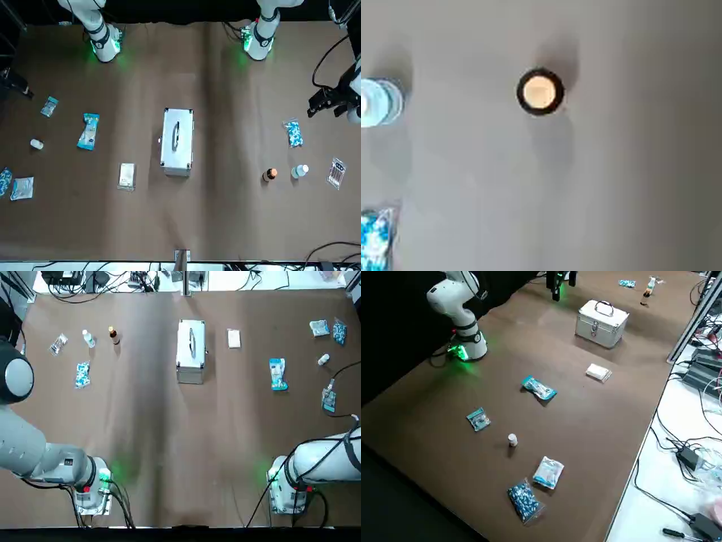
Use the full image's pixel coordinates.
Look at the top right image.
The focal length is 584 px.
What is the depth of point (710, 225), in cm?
63.5
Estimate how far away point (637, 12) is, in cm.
61.0
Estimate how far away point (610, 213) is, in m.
0.63
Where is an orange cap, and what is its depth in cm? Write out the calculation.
Pixel: (541, 90)
Edges: (517, 92), (563, 92)
Size in pixels = 563 - 517 = 46 px
Real size ≈ 4.3 cm
Depth = focal length · real size / size in pixels = 584 · 4.3 / 46 = 54.6 cm
